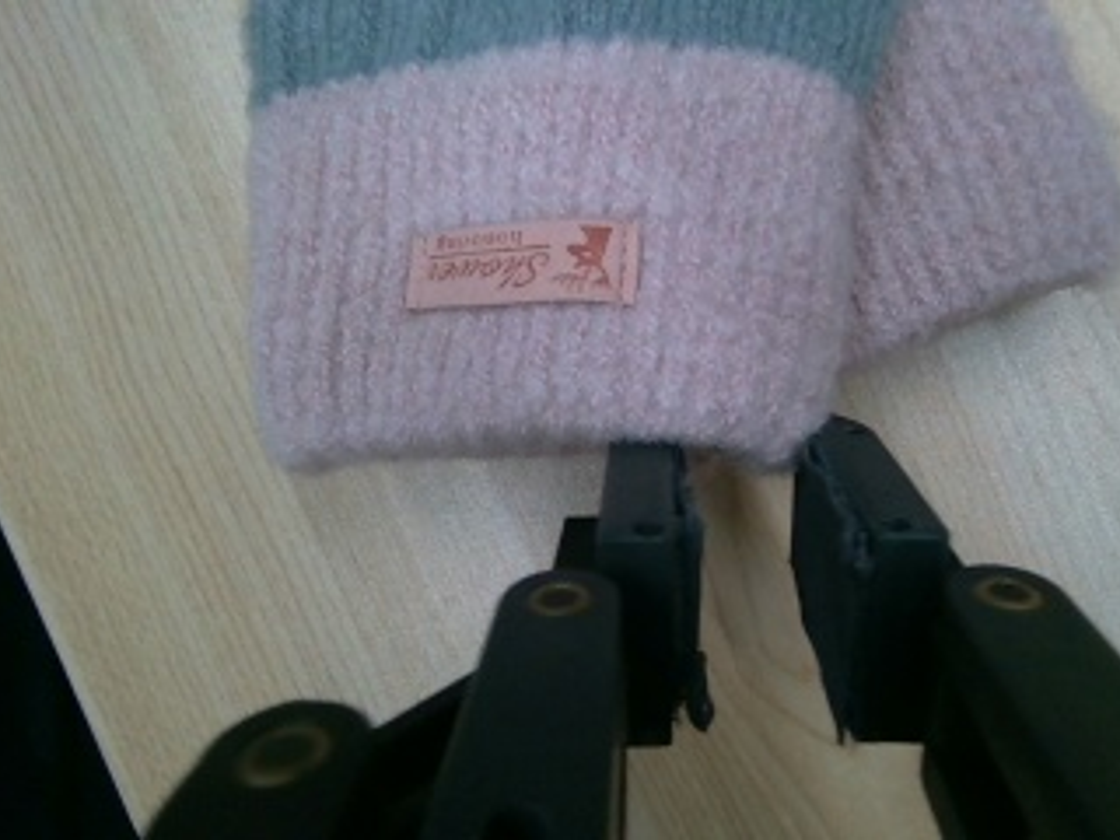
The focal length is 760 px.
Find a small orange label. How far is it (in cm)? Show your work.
Position in the image: (565, 260)
Edges: (409, 268), (637, 260)
Apparent span = sqrt((637 - 409)^2 + (268 - 260)^2) = 228 px
True span ≈ 3.1 cm
Depth = focal length * true span / apparent span = 760 * 3.1 / 228 = 10.3 cm
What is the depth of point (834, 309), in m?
0.108
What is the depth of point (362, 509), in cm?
12.5
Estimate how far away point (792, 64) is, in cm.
10.3
